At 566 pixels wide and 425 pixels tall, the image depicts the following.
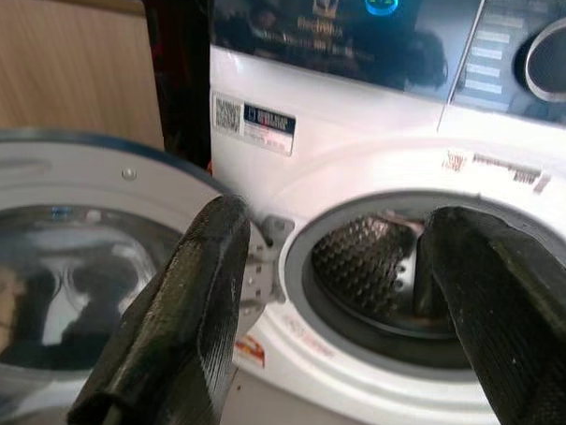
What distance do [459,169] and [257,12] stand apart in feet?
0.73

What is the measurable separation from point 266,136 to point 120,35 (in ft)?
0.96

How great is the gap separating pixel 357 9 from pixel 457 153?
14.5 cm

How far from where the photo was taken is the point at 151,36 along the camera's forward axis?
494 millimetres

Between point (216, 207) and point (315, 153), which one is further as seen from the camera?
point (315, 153)

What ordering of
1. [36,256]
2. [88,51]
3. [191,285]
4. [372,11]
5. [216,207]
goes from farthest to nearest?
[88,51] → [36,256] → [372,11] → [216,207] → [191,285]

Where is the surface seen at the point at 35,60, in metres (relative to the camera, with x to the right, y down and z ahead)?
(-0.382, -0.235, 0.587)

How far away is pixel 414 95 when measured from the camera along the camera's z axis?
0.31 metres

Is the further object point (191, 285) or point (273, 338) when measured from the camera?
point (273, 338)

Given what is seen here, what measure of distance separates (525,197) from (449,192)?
6.3cm

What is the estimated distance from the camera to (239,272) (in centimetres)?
8.8

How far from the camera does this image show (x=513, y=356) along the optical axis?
0.215 feet

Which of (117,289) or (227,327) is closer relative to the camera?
(227,327)

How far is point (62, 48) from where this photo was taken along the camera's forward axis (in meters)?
0.55

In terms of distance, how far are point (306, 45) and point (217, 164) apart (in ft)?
0.54

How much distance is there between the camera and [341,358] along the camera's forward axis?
593mm

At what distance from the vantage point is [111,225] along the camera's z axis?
36.2cm

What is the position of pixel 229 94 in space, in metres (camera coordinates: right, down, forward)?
(-0.051, -0.113, 0.363)

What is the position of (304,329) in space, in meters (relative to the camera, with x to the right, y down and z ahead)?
(0.033, 0.173, 0.572)

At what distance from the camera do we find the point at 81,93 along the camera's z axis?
601 mm

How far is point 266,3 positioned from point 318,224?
0.23m

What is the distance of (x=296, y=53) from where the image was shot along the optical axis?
1.046 ft

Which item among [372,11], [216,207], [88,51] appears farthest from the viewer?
[88,51]
